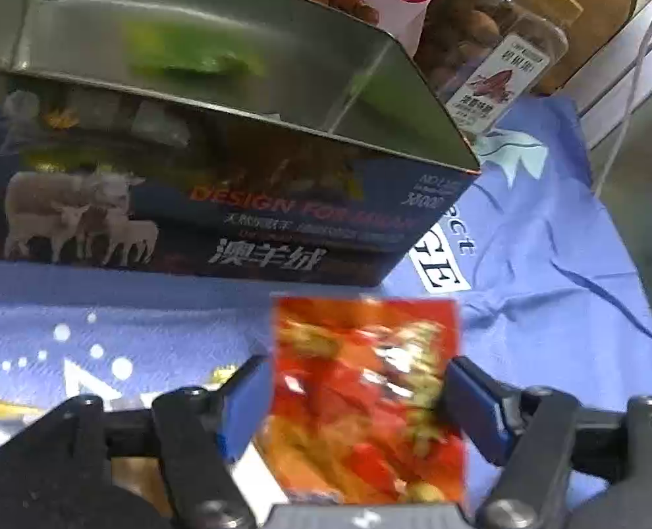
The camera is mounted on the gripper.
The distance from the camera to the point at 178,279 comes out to 0.183 metres.
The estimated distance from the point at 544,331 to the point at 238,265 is 0.207 metres.
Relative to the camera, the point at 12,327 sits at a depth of 0.139 metres.
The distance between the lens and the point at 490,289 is 0.280 metres.
